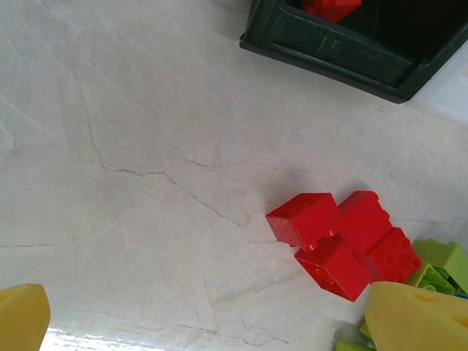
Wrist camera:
Prompt: Which image direction, left or right, takes a centred tool away from the longer lime green brick @ 448,259?
Response: Left

Prompt: If the image were mirrored left-to-right, which side would the red lego @ 332,2 be on relative to the longer lime green brick @ 448,259, left or right?
Response: Right

Prompt: Was the camera aimed too far right to have the red lego @ 332,2 centred?
Response: No

